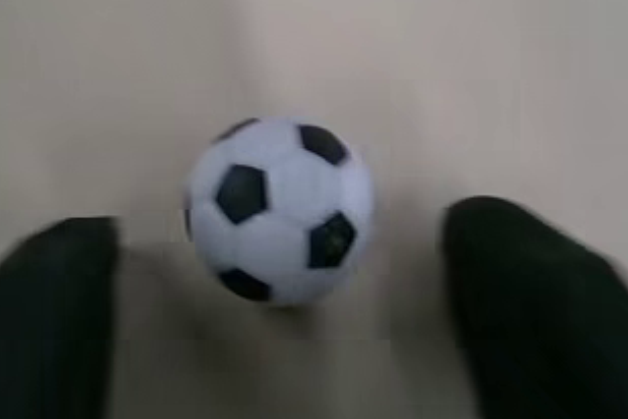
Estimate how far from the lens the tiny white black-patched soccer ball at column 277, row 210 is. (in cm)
Approximately 8.7 centimeters.
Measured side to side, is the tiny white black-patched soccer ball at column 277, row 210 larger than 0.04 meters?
No
